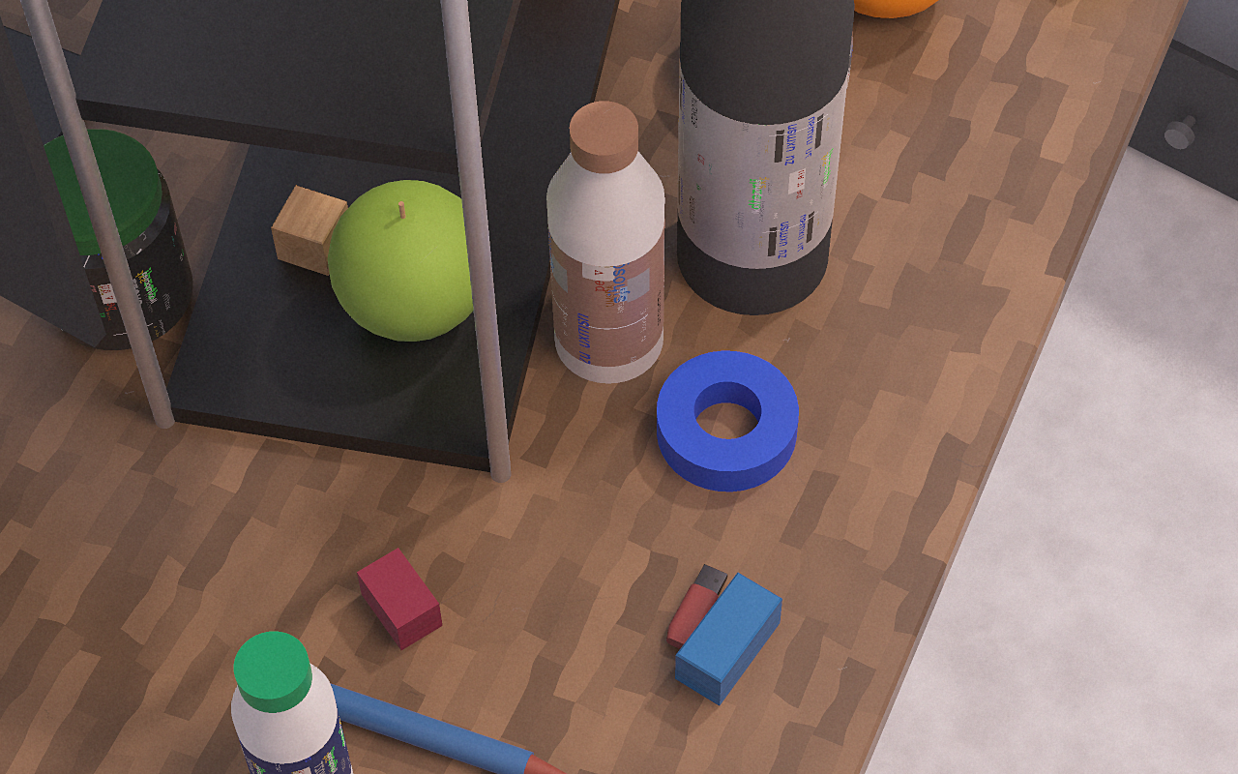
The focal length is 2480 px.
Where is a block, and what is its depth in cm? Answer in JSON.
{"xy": [399, 599], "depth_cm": 111.6}
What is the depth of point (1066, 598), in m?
2.112
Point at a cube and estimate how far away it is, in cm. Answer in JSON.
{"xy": [307, 228], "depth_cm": 120.3}
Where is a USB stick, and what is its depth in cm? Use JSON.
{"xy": [695, 605], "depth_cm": 112.7}
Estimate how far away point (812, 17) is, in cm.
105.7
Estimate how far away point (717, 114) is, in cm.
110.1
